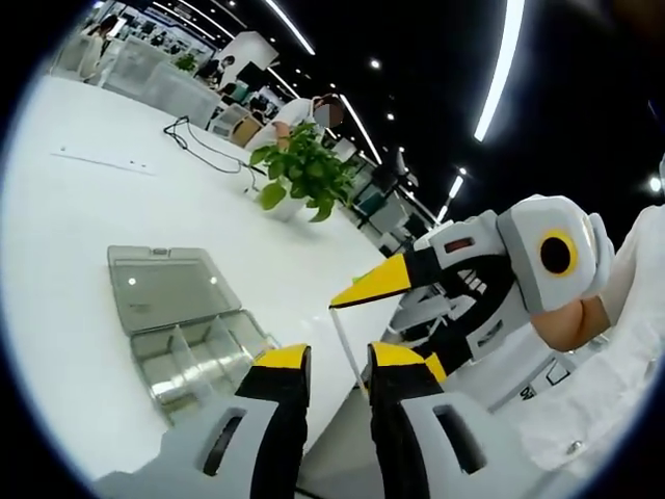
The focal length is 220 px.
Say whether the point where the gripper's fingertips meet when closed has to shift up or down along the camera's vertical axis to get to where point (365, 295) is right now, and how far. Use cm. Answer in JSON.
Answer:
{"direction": "up", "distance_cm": 3.2}

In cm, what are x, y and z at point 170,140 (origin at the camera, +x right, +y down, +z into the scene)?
(-53.8, -34.8, 49.3)

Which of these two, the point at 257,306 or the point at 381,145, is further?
the point at 381,145

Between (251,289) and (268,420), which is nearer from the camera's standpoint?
(268,420)

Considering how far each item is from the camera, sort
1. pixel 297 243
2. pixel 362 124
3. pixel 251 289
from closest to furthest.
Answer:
pixel 251 289, pixel 297 243, pixel 362 124

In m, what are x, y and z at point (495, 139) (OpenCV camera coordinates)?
(2.363, -1.615, 2.325)

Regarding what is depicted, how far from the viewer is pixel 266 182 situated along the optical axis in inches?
36.10

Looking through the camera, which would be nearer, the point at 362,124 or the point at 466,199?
the point at 466,199

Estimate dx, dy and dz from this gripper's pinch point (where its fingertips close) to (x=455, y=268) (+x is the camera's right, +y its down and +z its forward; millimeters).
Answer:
(72, -45, 9)

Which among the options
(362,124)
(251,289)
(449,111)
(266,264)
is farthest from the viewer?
(362,124)

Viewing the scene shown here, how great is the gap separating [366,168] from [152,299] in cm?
571.0

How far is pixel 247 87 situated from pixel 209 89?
2.882 meters

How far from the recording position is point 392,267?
4.74 inches

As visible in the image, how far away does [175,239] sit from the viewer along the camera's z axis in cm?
28.8

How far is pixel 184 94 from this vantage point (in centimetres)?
65.0

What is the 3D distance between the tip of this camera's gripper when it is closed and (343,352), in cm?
32.5

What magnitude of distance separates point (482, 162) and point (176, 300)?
4252 millimetres

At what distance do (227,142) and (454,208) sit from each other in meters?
5.516

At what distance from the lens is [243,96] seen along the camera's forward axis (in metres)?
2.780

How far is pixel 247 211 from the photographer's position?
0.576m

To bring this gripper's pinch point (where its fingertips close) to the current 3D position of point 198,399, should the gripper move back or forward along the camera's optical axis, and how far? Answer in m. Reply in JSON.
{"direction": "forward", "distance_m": 0.033}

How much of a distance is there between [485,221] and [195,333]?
0.969ft

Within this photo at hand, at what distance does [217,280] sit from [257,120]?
4947 mm

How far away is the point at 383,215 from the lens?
5.751 metres

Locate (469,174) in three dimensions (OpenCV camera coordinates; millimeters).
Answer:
(2668, -1490, 3645)

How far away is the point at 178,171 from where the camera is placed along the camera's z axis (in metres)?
0.425

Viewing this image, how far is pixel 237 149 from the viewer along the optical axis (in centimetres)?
102.2
